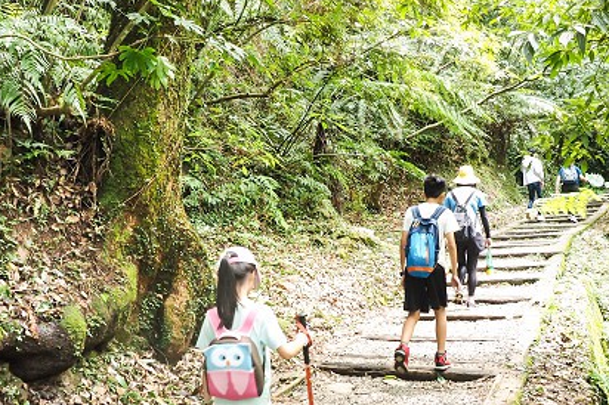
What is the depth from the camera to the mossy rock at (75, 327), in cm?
519.9
